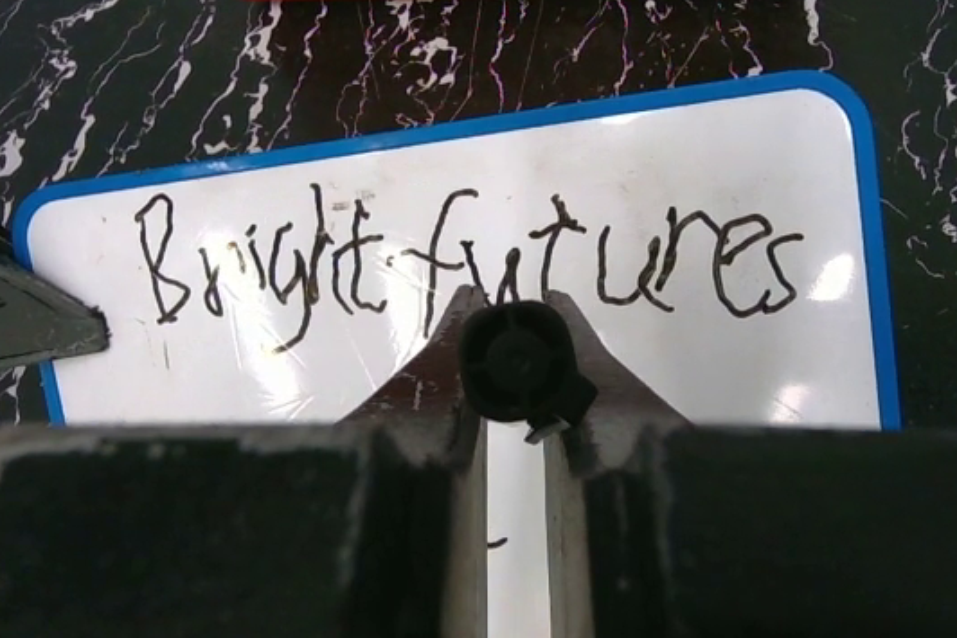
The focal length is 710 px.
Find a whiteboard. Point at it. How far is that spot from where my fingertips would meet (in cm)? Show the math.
Where the fingertips would meet: pixel (522, 313), depth ≈ 14.9 cm
Whiteboard: pixel (265, 286), depth ≈ 24.4 cm
Forward = object depth - fingertip depth = 24.4 - 14.9 = 9.5 cm
Right of the fingertips ≈ -9.0 cm
Down from the fingertips ≈ 0.3 cm
Straight-line distance = √(forward² + right² + down²) = √(9.5² + (-9.0)² + 0.3²) = 13.1 cm
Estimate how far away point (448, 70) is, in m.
0.43
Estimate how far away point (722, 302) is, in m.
0.22
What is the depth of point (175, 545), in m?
0.03
